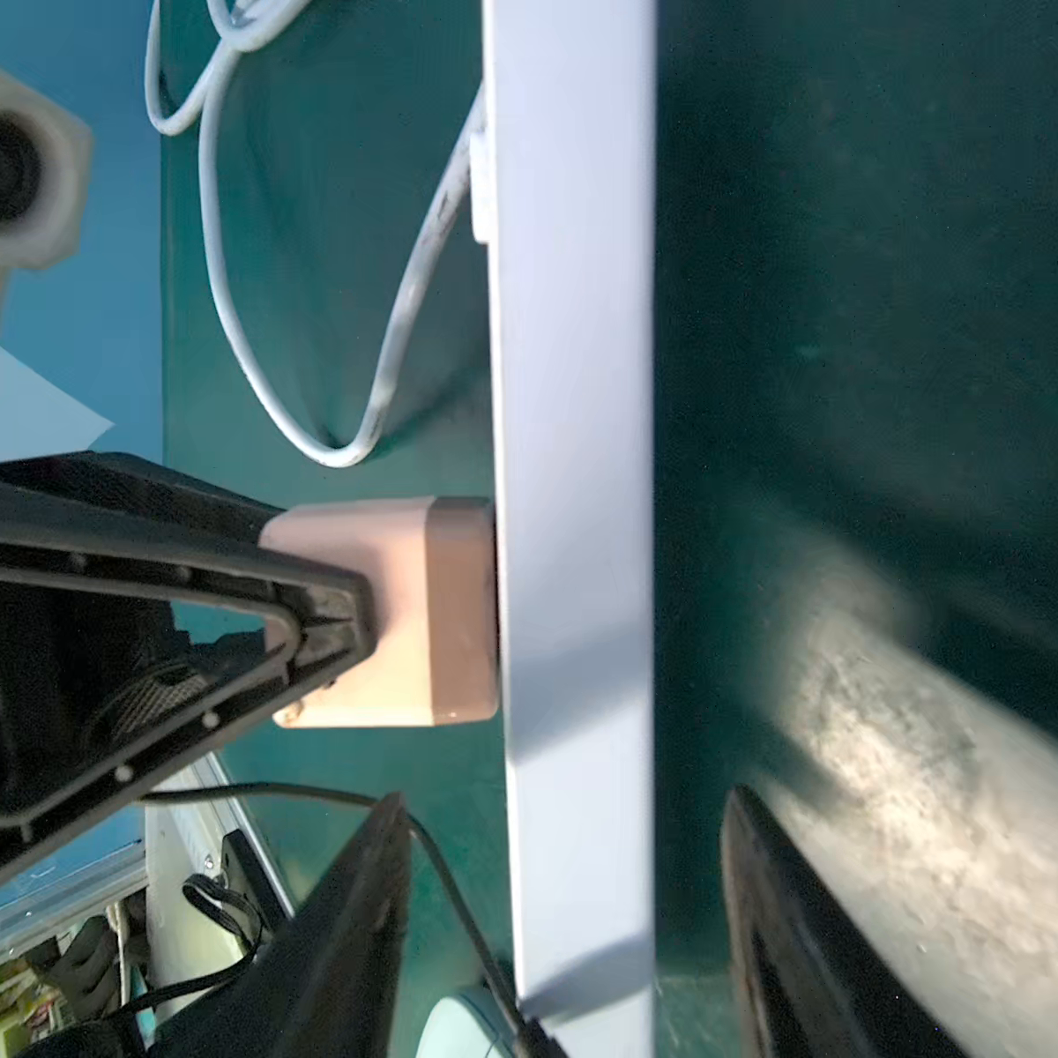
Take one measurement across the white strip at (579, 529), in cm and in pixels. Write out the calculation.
Actual size ≈ 2.3 cm
Opposite edges: (498, 529), (651, 529)
Size in pixels = 651 − 498 = 153 px
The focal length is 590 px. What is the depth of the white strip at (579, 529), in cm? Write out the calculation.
Depth = focal length × actual size / size in pixels = 590 × 2.3 / 153 = 8.9 cm
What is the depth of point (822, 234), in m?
0.111
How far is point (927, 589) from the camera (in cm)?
10.7
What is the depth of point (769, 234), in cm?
11.7
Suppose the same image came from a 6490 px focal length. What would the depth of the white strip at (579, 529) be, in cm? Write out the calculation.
Depth = focal length × actual size / size in pixels = 6490 × 2.3 / 153 = 97.6 cm
